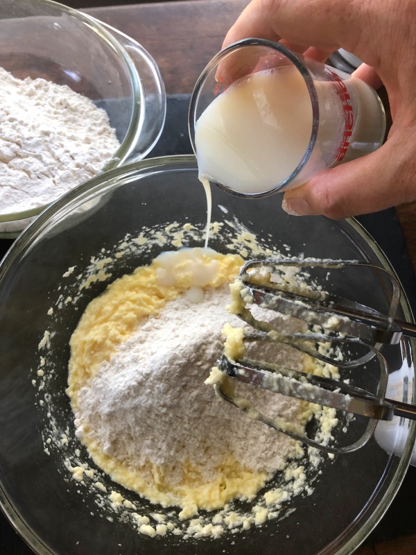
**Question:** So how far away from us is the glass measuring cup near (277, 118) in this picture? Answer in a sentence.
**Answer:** Seen from the camera, the glass measuring cup near (277, 118) lies at a depth of 29.1 cm.

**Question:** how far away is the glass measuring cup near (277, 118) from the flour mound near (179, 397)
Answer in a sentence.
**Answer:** The Euclidean distance from the flour mound near (179, 397) to the glass measuring cup near (277, 118) measures 15.1 cm.

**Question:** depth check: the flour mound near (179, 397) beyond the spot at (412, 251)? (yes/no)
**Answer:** No

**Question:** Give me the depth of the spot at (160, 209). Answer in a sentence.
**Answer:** From the viewpoint of this photo, the spot at (160, 209) is 40.6 cm away.

